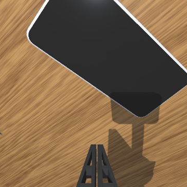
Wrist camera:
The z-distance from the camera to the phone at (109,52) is 7 inches.
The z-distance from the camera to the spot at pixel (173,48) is 7 inches.
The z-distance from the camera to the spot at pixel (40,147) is 10 inches.
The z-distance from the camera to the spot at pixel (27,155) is 11 inches.
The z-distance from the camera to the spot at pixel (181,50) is 7 inches.
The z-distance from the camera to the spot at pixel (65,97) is 8 inches.
